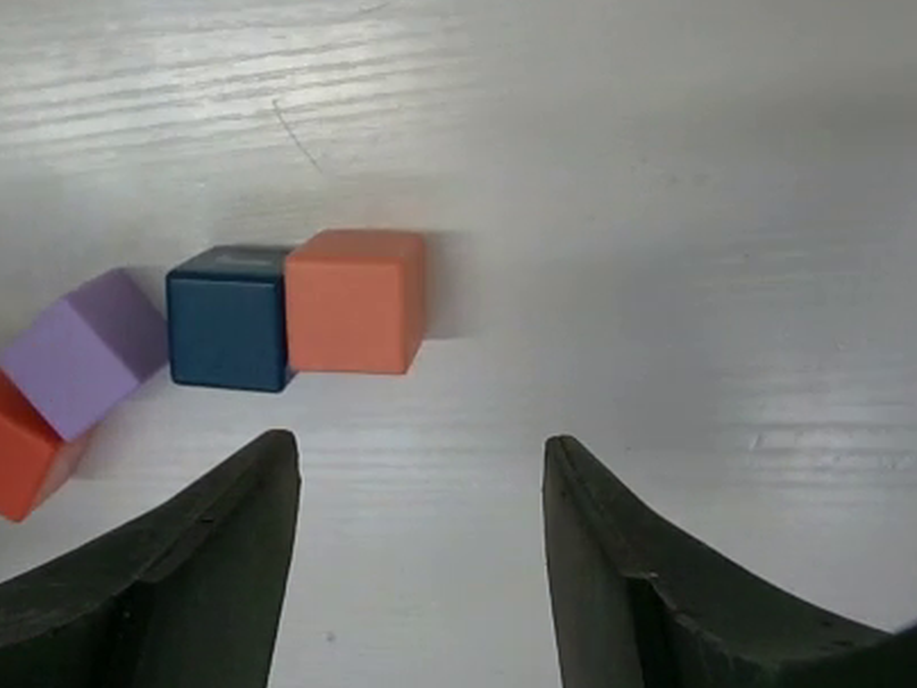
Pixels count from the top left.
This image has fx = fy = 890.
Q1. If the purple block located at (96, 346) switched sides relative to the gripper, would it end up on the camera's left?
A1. No.

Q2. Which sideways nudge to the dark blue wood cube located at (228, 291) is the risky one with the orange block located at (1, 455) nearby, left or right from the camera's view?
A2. Left.

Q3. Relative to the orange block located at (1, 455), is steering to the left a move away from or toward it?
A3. Toward.

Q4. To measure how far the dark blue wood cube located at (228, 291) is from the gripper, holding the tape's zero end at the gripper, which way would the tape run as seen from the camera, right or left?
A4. Left.

